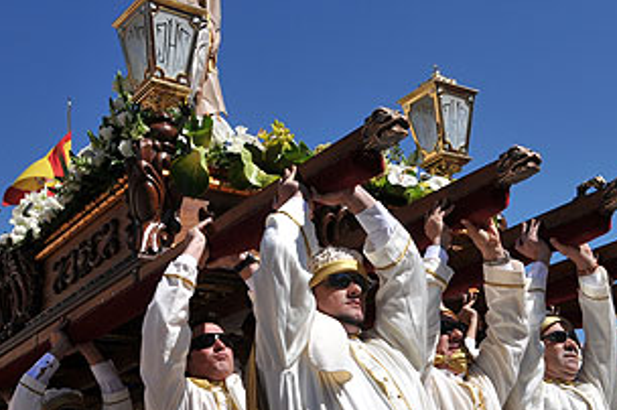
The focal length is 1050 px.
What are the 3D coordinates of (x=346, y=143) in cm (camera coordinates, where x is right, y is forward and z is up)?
(15, 408, 24)

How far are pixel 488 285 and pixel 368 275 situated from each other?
570 millimetres

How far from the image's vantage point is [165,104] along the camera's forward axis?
5456 mm

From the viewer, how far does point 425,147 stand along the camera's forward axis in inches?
271

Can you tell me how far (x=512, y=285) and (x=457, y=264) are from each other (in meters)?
0.88

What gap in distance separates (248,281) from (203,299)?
1383 millimetres

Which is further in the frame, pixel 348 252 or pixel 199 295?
pixel 199 295

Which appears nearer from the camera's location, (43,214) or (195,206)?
(195,206)

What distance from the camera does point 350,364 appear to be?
3.93 meters

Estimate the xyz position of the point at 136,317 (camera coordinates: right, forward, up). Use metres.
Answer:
(-0.88, 5.39, -0.58)

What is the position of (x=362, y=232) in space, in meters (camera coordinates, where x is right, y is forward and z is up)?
(0.26, 5.00, -0.13)

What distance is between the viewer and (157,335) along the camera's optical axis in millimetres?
4485

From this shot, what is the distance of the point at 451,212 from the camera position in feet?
15.6

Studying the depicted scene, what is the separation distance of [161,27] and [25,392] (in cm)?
202

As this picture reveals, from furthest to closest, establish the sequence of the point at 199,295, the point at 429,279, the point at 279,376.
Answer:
the point at 199,295 > the point at 429,279 > the point at 279,376

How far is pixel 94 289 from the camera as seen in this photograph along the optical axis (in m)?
5.40

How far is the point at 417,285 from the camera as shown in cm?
432

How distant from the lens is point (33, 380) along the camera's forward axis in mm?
5360

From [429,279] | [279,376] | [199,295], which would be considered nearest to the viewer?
[279,376]

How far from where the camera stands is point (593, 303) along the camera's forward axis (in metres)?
5.20

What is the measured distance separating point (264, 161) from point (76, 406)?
167cm

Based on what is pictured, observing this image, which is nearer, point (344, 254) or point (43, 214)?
point (344, 254)

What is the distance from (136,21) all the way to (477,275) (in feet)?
7.54
